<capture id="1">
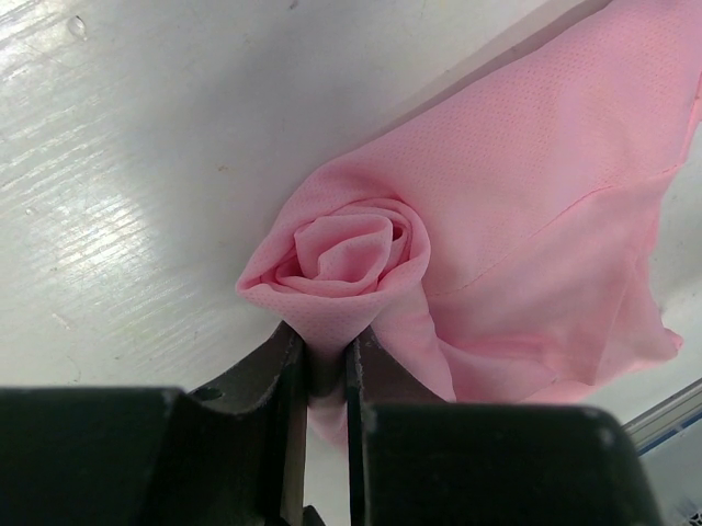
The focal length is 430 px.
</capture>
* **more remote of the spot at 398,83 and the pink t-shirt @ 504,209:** the pink t-shirt @ 504,209
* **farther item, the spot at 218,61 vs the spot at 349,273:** the spot at 349,273
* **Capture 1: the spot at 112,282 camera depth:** 131 millimetres
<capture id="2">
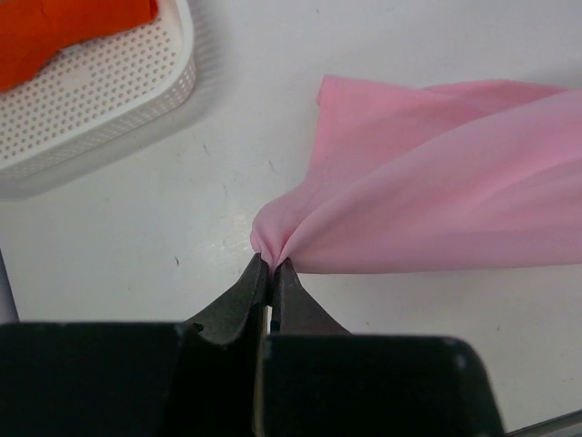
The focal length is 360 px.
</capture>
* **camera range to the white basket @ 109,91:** 457 millimetres
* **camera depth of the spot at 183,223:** 444 millimetres
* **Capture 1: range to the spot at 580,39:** 135 millimetres
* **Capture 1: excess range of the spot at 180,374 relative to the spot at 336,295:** 33 millimetres
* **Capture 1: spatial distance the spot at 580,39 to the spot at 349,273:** 105 millimetres
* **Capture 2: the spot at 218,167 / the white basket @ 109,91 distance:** 176 millimetres
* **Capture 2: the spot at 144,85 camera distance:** 456 millimetres
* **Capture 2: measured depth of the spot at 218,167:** 446 millimetres
